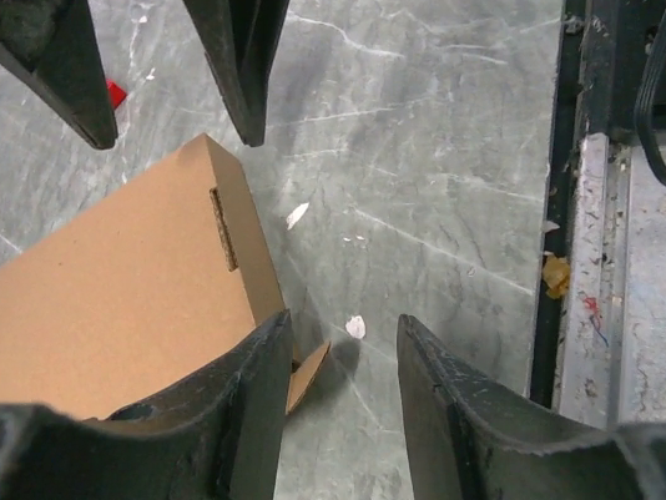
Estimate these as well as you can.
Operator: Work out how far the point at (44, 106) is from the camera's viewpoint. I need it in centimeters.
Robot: It's 41.5 centimeters away.
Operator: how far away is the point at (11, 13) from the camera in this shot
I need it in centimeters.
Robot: The point at (11, 13) sits about 18.5 centimeters away.
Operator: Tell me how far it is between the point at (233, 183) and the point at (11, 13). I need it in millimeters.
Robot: Looks like 113 millimeters.
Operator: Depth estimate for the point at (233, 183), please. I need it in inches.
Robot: Approximately 10.2 inches.
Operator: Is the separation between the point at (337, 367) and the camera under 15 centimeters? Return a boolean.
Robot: False
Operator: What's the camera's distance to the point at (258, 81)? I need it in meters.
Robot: It's 0.202 meters away.
